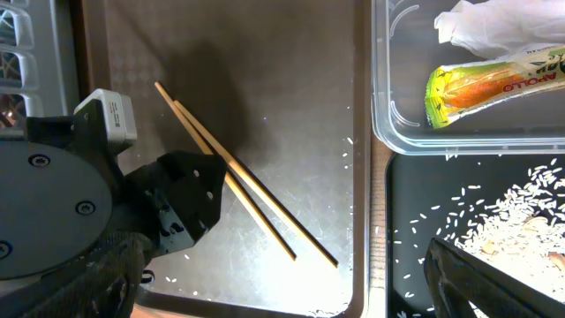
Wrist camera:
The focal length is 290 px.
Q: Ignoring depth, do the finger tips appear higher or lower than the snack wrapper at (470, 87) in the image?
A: lower
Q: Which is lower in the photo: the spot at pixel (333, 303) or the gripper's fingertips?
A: the spot at pixel (333, 303)
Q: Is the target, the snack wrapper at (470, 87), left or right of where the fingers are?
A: right
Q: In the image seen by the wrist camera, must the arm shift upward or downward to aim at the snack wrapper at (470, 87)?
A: up
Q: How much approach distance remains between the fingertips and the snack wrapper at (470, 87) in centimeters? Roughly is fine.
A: approx. 15 centimeters
